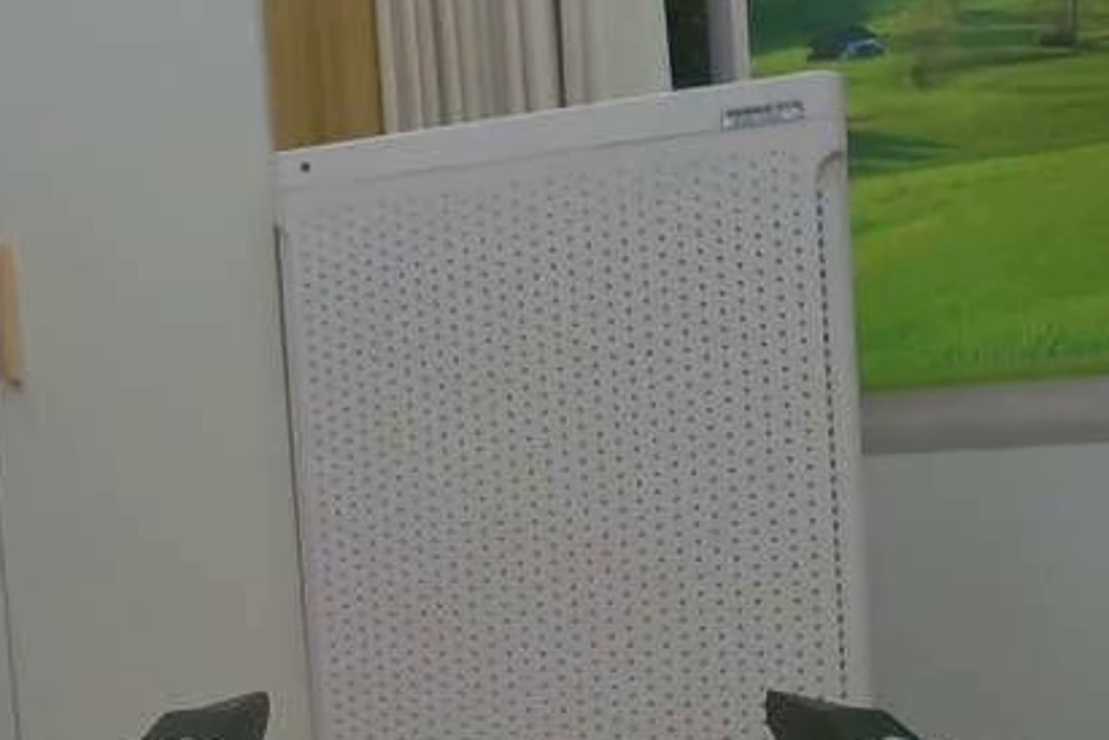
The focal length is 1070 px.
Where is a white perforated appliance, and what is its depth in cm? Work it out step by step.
Position in the image: (573, 357)
Edge pixels: (298, 462), (855, 432)
Size in the image = √((855 - 298)² + (462 - 432)²) = 558 px
Real size ≈ 53.2 cm
Depth = focal length × real size / size in the image = 1070 × 53.2 / 558 = 102.0 cm
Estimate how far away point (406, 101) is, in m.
1.39
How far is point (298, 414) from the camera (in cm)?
107.5
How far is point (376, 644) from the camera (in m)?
1.07
